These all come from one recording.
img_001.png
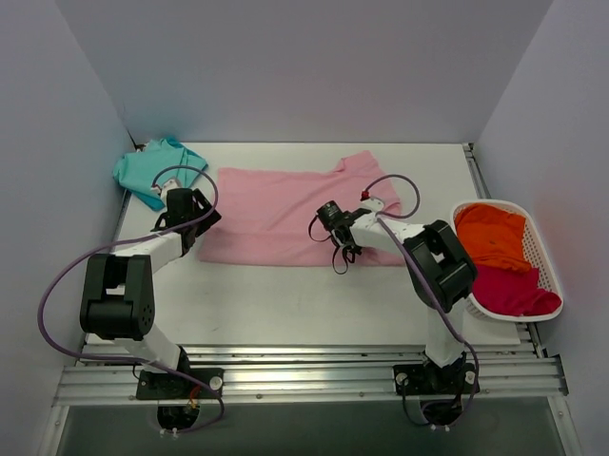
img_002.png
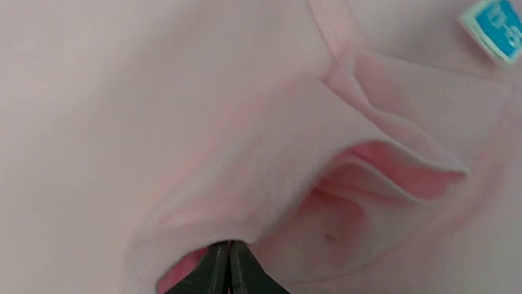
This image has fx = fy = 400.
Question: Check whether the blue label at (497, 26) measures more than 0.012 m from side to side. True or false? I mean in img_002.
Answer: True.

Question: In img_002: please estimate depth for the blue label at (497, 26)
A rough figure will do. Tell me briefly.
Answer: 0.17 m from the camera.

